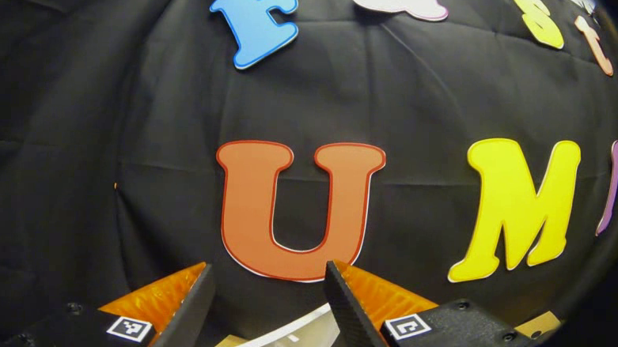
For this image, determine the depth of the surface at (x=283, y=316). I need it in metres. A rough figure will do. The distance from the camera to the surface at (x=283, y=316) is 0.43 m.
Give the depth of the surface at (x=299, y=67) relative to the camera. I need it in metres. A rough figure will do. In this image, the depth of the surface at (x=299, y=67) is roughly 0.46 m.
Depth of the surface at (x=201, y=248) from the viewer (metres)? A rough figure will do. From where the picture was taken, the surface at (x=201, y=248) is about 0.45 m away.
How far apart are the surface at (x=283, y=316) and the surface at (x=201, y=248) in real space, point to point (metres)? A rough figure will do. The 3D distance between the surface at (x=283, y=316) and the surface at (x=201, y=248) comes to 0.23 m.
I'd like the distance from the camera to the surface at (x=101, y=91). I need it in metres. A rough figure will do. From the look of it, the surface at (x=101, y=91) is 0.40 m from the camera.
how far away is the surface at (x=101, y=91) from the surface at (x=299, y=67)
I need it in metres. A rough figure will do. As the crow flies, the surface at (x=299, y=67) to the surface at (x=101, y=91) is 0.45 m.
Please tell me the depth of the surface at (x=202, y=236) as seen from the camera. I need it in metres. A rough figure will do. In this image, the depth of the surface at (x=202, y=236) is roughly 0.46 m.
